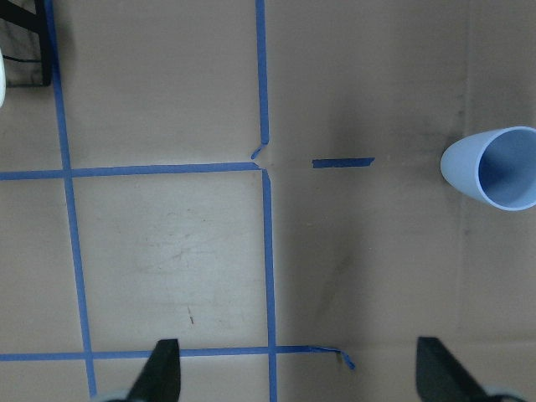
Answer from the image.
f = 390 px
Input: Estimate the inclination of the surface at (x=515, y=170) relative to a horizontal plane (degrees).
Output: 86 degrees
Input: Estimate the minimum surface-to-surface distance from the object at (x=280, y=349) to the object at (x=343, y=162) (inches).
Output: 9.0 in
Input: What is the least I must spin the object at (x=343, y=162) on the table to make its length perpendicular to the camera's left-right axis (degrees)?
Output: 84 degrees
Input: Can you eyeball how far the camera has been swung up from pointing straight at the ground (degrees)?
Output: 9 degrees
